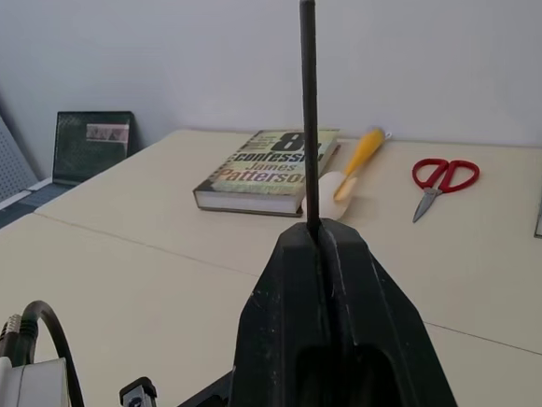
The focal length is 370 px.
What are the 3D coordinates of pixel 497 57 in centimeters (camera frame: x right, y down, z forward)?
(32.4, -20.9, 50.6)

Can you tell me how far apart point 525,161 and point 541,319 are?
29.8 cm

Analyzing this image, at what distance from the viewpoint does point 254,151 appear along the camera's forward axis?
2.075 ft

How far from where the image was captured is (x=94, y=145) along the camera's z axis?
3.409ft

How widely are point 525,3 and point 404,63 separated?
167mm

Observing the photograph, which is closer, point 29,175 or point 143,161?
point 143,161

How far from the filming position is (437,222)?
0.44 m

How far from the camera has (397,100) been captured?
0.61 meters

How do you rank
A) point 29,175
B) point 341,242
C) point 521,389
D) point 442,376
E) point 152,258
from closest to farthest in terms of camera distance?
point 442,376, point 341,242, point 521,389, point 152,258, point 29,175

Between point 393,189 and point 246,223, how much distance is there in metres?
0.21

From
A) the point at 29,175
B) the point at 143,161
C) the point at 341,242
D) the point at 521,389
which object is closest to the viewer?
the point at 341,242

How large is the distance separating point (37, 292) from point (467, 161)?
1.997 ft

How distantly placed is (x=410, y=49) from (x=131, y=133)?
0.74 metres

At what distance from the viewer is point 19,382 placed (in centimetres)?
10.8

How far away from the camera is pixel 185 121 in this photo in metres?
0.89

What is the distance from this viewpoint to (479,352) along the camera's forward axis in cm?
28.9

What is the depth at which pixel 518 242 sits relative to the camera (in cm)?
38.5

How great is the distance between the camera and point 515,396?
257 mm

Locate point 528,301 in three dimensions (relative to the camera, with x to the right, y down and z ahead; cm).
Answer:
(23.2, 8.8, 32.2)

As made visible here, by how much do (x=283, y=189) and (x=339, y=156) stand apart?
16.8cm

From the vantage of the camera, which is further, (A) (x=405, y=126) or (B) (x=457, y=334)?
(A) (x=405, y=126)

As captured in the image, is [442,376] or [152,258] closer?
[442,376]

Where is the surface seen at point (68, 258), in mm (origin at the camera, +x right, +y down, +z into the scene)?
(-282, 76, 508)
